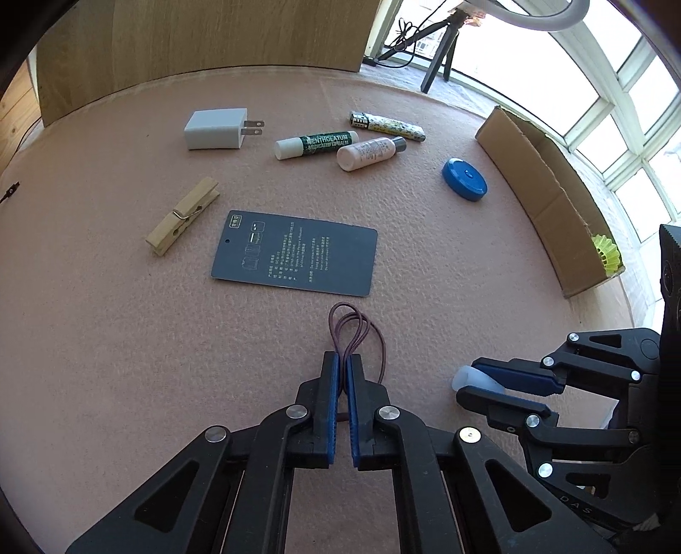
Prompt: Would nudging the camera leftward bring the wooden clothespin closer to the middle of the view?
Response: yes

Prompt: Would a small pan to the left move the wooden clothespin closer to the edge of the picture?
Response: no

